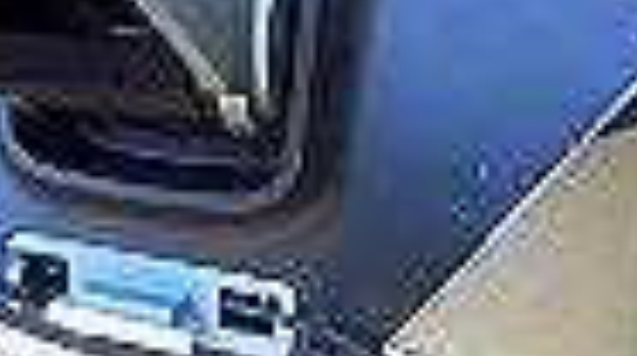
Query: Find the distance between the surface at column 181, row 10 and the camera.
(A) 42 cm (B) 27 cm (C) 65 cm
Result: (B)
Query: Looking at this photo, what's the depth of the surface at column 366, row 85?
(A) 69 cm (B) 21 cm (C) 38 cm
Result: (C)
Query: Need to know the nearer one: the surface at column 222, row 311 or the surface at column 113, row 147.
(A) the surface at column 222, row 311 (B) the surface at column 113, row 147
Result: (A)
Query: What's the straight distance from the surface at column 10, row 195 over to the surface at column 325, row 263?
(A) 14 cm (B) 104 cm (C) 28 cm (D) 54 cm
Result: (C)
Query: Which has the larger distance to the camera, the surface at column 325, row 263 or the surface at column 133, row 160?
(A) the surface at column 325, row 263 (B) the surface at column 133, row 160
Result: (B)
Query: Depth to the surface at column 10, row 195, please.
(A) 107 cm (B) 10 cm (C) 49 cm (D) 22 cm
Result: (C)
